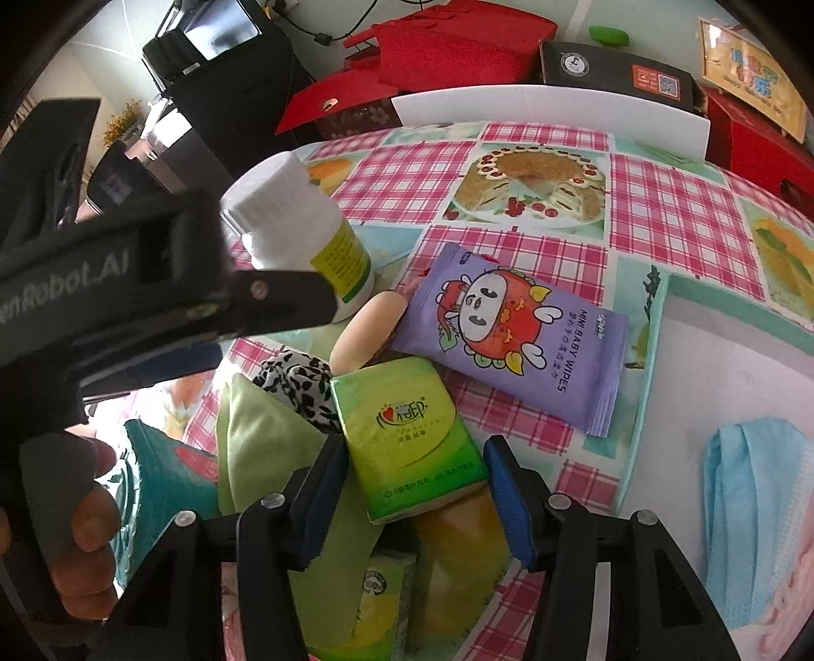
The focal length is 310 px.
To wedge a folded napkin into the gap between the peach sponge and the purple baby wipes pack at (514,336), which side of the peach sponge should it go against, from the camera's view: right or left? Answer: Right.
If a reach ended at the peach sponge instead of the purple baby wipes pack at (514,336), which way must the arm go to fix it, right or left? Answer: Right.
